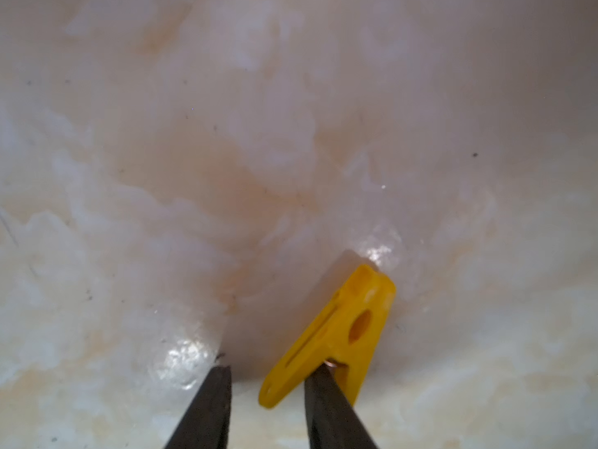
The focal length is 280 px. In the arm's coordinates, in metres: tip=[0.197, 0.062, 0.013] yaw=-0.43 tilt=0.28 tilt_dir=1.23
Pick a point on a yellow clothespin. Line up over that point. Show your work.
Yellow clothespin: at (340, 339)
Spot straight below the gripper: (276, 391)
Gap right in the picture ≈ 0.019 m
Gap up in the picture ≈ 0.020 m
Picture right, in the arm's axes = (cos(yaw), sin(yaw)) = (cos(-0.43), sin(-0.43)) = (0.909, -0.417)
Picture up, in the arm's axes = (-sin(yaw), cos(yaw)) = (0.417, 0.909)
Move = gap right · picture right + gap up · picture up = 0.019 · (0.909, -0.417) + 0.020 · (0.417, 0.909) = (0.026, 0.010) m
Target = tip + move = (0.197, 0.062) + (0.026, 0.010) = (0.223, 0.072) m
Distance to move = √(0.026² + 0.010²) = 0.028 m
Lined up already (within 0.02 m)? 0.028 ≥ 0.02, so no
